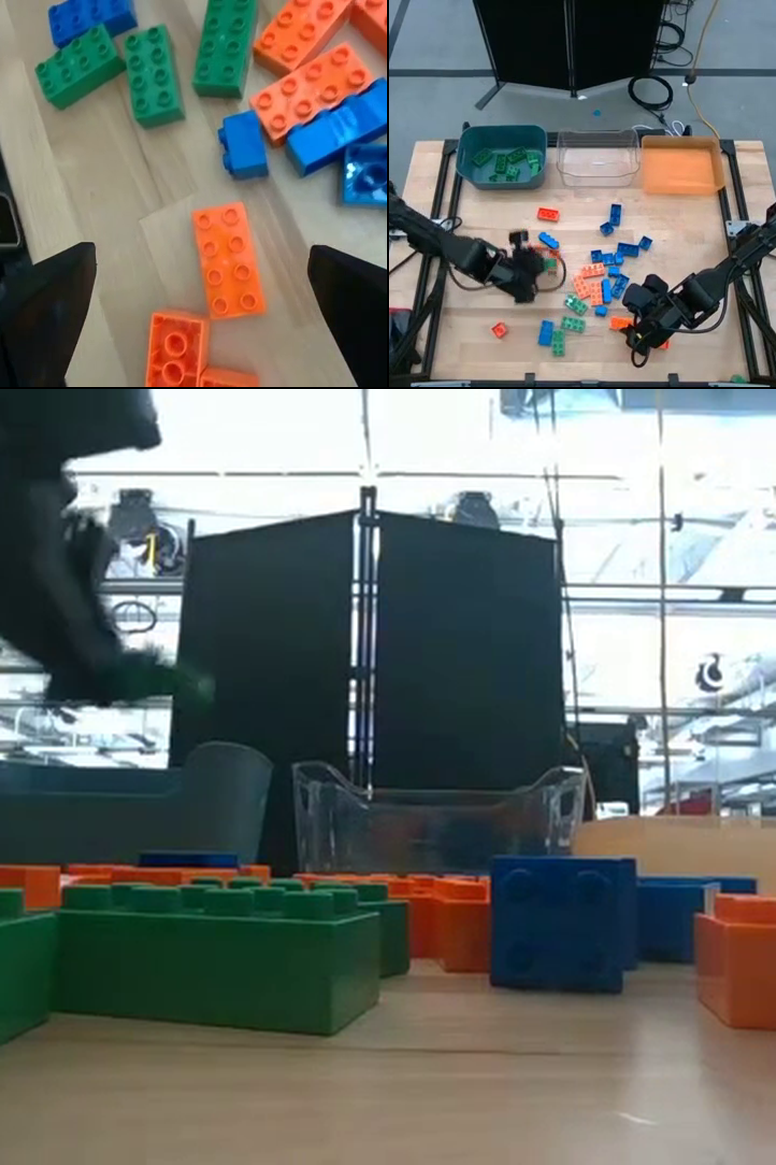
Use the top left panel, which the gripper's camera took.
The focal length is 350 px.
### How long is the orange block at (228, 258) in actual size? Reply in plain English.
Around 62 mm long.

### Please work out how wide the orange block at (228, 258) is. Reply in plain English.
That'd be about 31 mm.

